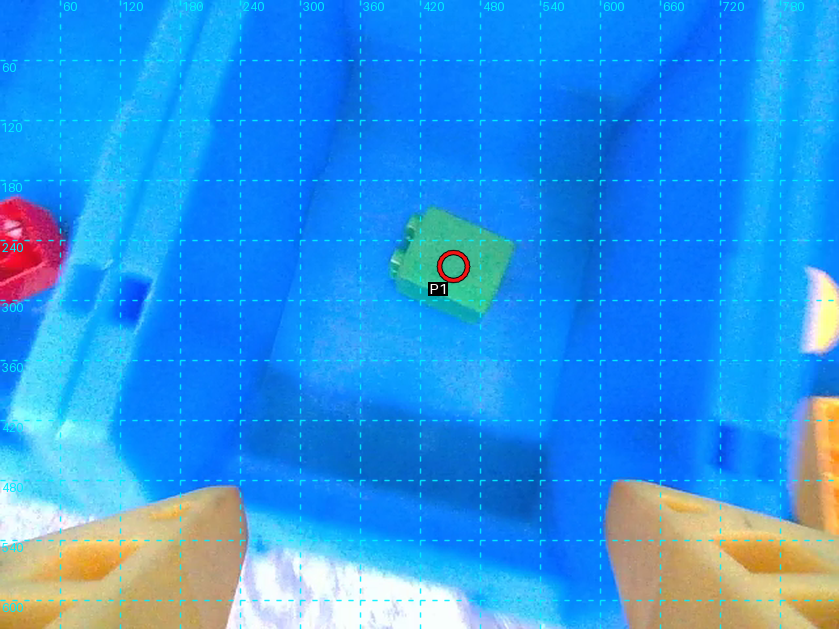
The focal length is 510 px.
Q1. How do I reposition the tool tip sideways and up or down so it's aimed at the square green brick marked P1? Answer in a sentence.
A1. Move 1.2 centimetres to the right and 0.4 centimetres up to align with the square green brick marked P1.

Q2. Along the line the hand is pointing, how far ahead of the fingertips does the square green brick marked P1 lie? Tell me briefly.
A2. Close to 11.8 centimetres.

